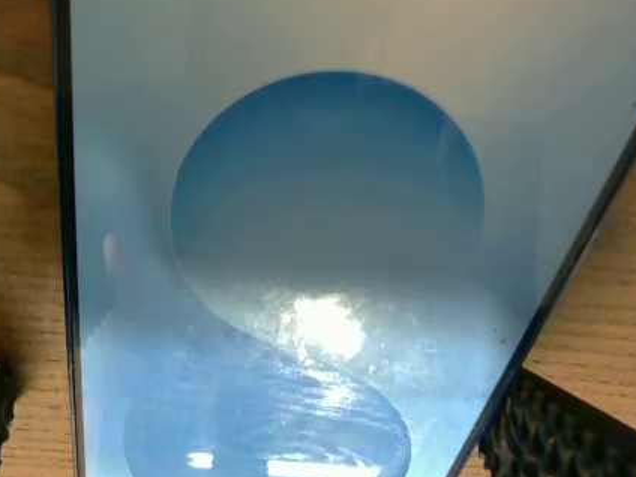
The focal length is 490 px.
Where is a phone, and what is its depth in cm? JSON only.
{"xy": [359, 113], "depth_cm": 7.0}
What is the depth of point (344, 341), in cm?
8.8
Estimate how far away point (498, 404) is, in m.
0.091
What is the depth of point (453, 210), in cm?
7.7
